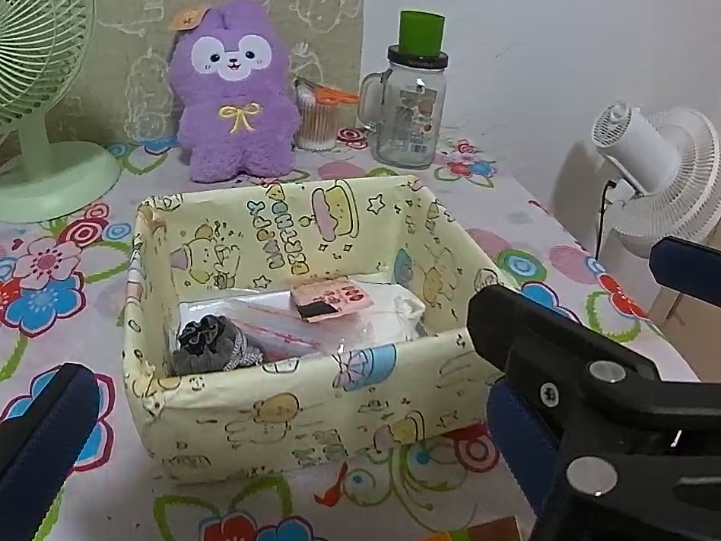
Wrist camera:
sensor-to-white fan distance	591 millimetres
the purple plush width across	123 millimetres
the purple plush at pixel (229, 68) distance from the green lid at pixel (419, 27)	219 millimetres
